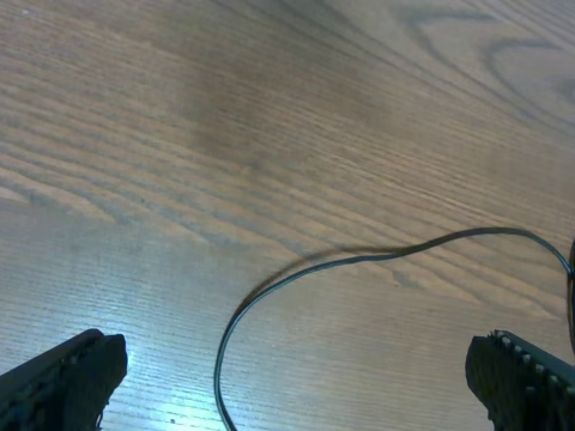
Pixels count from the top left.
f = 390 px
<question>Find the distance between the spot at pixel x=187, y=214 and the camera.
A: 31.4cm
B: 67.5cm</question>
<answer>A</answer>
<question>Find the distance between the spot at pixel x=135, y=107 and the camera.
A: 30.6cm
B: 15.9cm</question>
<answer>A</answer>
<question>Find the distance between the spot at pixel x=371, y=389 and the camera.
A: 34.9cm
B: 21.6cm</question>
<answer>A</answer>
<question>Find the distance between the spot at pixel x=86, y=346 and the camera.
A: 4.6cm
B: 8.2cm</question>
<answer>B</answer>
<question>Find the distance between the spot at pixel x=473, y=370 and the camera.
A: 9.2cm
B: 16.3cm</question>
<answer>A</answer>
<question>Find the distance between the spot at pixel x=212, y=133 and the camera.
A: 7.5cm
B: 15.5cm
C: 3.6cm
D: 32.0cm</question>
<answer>D</answer>
